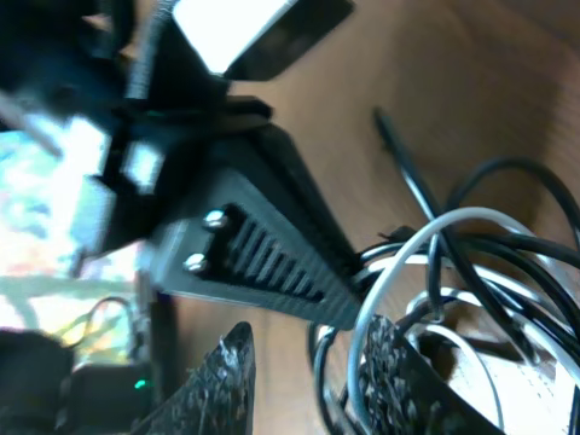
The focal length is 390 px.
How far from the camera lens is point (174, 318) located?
0.450 meters

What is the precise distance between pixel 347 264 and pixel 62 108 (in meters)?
0.122

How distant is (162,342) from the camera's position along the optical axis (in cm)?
42.1

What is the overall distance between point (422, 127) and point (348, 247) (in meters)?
0.105

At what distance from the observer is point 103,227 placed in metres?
0.124

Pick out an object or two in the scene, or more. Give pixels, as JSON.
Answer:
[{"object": "white cable", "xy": [447, 218]}]

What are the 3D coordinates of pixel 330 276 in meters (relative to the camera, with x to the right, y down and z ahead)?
(0.014, 0.020, 0.135)

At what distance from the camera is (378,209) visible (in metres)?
0.226

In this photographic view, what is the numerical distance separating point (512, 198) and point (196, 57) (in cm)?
13.9

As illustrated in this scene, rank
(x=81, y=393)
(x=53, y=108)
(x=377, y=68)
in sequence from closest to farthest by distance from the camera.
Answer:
(x=53, y=108) → (x=377, y=68) → (x=81, y=393)

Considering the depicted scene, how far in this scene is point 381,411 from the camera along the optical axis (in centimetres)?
6.4

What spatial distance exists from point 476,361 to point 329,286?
7.4 cm

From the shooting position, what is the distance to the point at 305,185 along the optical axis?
0.493ft

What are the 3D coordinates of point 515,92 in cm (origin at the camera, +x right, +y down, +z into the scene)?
(10.2, -5.6, 17.3)

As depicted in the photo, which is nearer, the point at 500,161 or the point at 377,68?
the point at 500,161

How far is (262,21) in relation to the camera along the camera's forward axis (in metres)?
0.106

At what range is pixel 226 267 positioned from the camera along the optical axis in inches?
5.71

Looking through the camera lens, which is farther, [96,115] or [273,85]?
[273,85]
